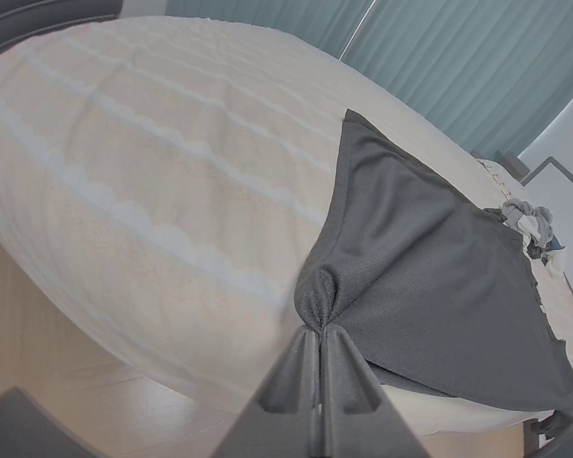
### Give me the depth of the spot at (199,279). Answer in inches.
Close to 4.7 in.

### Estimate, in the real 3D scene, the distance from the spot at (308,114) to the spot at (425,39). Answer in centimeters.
Estimated: 159.5 cm.

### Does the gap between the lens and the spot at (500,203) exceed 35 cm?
Yes.

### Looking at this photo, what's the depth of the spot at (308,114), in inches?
Close to 12.0 in.

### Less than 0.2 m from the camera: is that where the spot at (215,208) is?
Yes.

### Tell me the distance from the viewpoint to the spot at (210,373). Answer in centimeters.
11.5 cm, roughly.

